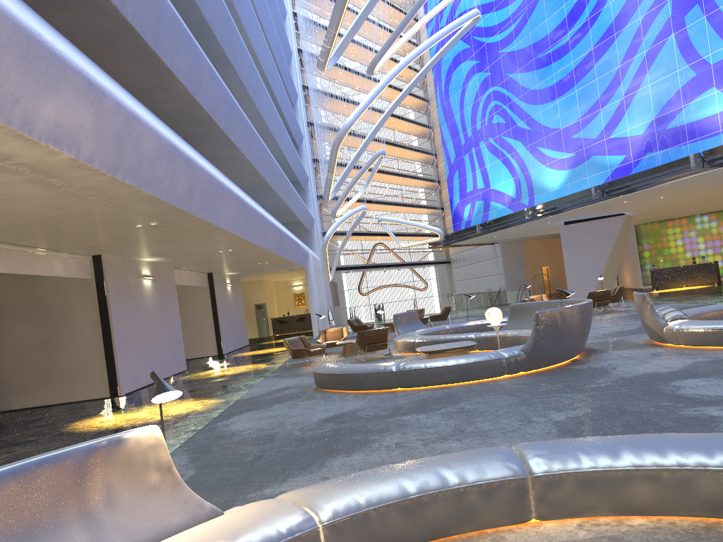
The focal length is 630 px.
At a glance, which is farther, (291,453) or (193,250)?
(193,250)

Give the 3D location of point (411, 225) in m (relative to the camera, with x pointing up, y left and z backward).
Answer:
(4.05, -3.06, -37.88)

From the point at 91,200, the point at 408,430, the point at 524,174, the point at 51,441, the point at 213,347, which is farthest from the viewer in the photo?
the point at 524,174

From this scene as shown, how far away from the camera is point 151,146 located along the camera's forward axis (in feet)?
27.9

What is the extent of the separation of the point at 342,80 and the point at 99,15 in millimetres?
42210

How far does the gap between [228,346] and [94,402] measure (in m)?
12.2

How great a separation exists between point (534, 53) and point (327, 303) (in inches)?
732

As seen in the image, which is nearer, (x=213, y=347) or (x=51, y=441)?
(x=51, y=441)

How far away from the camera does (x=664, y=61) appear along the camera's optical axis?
22636 mm

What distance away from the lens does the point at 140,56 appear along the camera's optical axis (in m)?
12.0

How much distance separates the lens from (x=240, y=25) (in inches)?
876

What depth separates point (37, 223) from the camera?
396 inches

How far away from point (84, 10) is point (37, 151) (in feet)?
16.6

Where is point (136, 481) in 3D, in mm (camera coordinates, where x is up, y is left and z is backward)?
(-1067, 1267, -3526)

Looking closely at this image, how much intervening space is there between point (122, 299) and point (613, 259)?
24.5 m

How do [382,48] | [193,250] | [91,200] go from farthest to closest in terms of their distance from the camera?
[382,48], [193,250], [91,200]

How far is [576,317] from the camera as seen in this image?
34.6 feet

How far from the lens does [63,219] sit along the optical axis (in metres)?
9.99

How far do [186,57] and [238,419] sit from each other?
6711 millimetres

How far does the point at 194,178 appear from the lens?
10669mm

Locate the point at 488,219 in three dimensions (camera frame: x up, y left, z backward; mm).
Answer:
(4203, -7341, -36245)

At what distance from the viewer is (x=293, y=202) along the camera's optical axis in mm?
28496

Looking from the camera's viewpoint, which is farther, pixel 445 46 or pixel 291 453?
pixel 445 46
